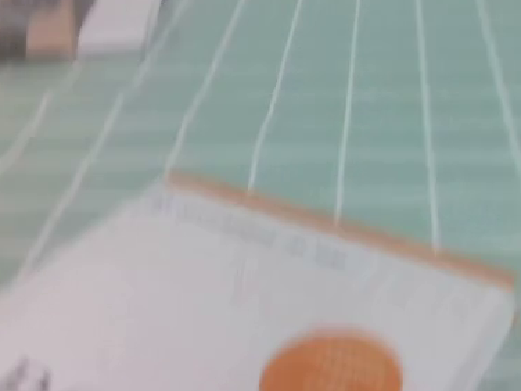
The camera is 24.1 centimetres above the table.
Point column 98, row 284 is 1.7 centimetres above the table.
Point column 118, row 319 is 1.7 centimetres above the table.
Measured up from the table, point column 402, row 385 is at 1.6 centimetres.
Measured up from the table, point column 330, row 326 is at 1.7 centimetres.
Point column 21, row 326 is 1.7 centimetres above the table.
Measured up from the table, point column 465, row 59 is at 0.0 centimetres.
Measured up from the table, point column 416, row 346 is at 1.6 centimetres.
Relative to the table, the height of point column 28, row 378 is 1.8 centimetres.
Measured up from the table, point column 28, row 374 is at 1.8 centimetres.
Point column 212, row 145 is 0.0 centimetres above the table.
